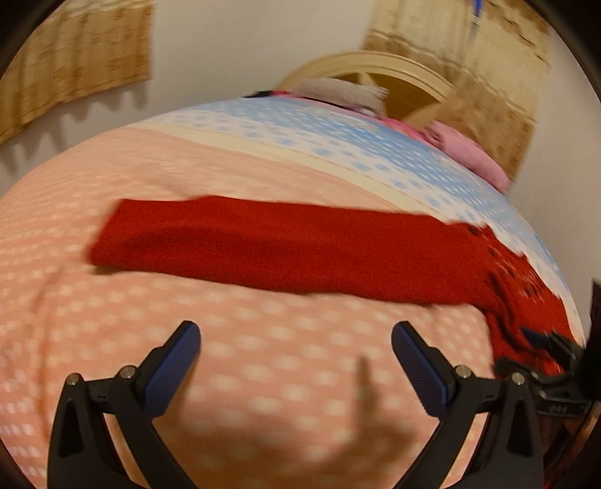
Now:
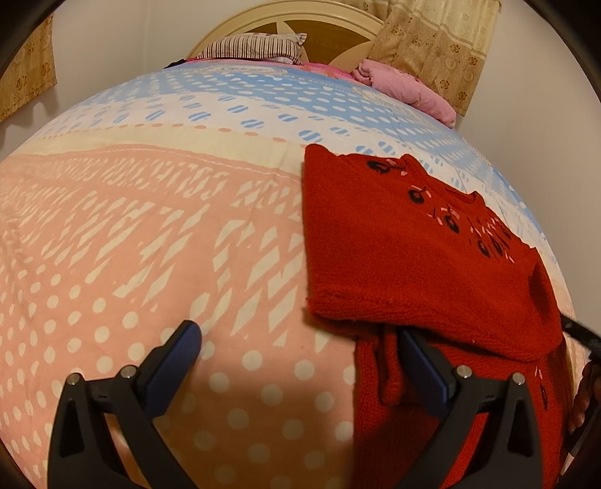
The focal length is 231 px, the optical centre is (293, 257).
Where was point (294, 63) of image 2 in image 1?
[376, 117]
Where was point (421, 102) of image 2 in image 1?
[480, 168]
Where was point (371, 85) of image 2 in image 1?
[440, 148]
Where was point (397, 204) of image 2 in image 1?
[484, 254]
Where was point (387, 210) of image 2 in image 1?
[481, 256]
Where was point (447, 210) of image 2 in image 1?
[505, 262]
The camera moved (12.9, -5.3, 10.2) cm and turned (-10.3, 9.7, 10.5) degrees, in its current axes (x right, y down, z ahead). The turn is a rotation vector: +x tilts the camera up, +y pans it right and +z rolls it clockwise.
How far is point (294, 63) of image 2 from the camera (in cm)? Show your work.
Same point in image 1: (376, 117)
Lens distortion: too large to triangulate
Depth by eye ≈ 90.9 cm
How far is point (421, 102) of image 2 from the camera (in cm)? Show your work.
Same point in image 1: (480, 168)
Lens distortion: too large to triangulate
Depth by eye ≈ 81.0 cm
